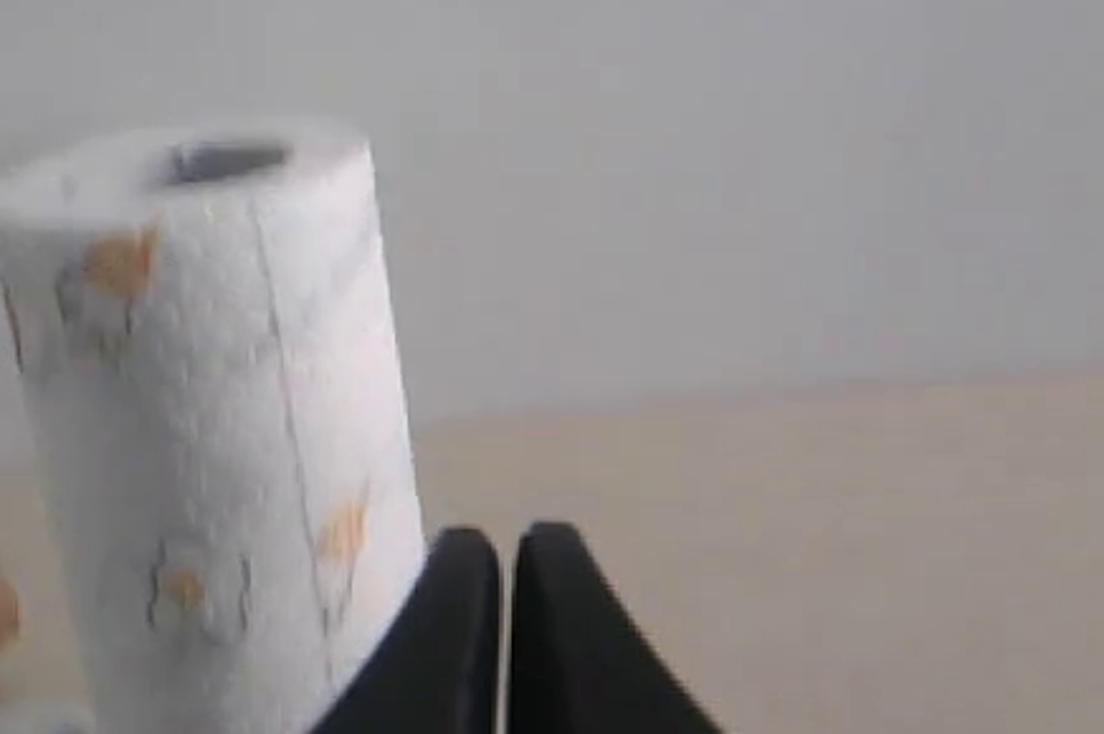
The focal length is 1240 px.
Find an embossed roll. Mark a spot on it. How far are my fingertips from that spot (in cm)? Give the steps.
Where the fingertips would meet: at (509, 612), depth ≈ 12.0 cm
Embossed roll: at (196, 289), depth ≈ 23.9 cm
Ahead = object depth − fingertip depth = 23.9 − 12.0 = 11.9 cm
Right of the fingertips ≈ -6.1 cm
Down from the fingertips ≈ -3.0 cm
Total distance = √(ahead² + right² + down²) = √(11.9² + (-6.1)² + (-3.0)²) = 13.7 cm
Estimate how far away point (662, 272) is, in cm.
69.4
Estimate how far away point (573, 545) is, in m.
0.11
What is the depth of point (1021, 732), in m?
0.45
